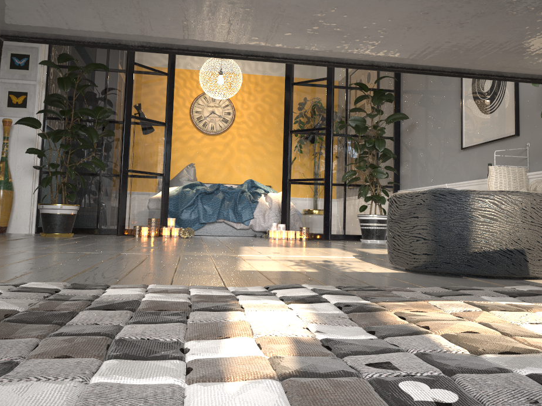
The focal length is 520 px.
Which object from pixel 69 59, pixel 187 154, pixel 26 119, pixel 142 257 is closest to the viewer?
pixel 142 257

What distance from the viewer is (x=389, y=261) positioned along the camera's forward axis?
2.30 meters

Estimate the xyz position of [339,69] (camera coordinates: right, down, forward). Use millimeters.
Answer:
(804, -1575, 6007)

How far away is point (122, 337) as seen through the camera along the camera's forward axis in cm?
77

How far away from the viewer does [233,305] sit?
3.50ft

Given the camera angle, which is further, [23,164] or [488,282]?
[23,164]

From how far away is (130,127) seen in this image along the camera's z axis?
206 inches

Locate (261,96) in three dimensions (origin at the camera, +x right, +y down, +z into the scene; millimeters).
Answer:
(-151, -1772, 8551)

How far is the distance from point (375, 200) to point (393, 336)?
510 centimetres

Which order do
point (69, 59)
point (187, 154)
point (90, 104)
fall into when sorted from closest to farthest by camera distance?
point (69, 59) → point (90, 104) → point (187, 154)

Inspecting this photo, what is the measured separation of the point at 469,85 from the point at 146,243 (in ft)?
10.1

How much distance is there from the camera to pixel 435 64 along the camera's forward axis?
0.82 m

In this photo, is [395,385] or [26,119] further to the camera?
[26,119]

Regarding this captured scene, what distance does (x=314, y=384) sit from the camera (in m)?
0.56

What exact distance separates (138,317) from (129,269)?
3.53 feet

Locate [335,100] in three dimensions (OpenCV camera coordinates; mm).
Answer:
(750, -1194, 5984)

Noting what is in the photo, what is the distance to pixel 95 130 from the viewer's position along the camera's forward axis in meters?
5.12

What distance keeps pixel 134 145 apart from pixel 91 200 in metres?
0.80

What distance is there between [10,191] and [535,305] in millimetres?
4964

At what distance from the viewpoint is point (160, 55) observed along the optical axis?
5548 mm

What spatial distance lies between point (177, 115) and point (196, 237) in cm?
349

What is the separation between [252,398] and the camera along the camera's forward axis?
525 millimetres

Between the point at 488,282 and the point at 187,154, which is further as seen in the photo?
the point at 187,154
